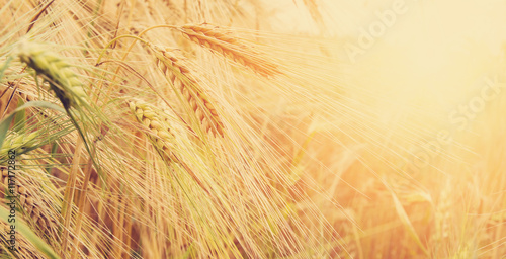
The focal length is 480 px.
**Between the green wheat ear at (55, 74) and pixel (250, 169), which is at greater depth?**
Pixel (250, 169)

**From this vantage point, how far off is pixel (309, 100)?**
48.5 centimetres

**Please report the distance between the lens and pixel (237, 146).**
48.3 centimetres

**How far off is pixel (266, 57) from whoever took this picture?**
49.6 centimetres

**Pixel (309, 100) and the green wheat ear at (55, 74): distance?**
24.4 centimetres

